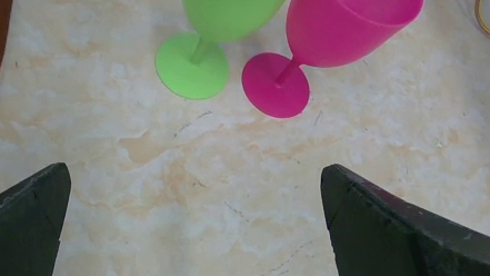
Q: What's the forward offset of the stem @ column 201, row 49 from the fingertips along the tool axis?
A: 9.0 in.
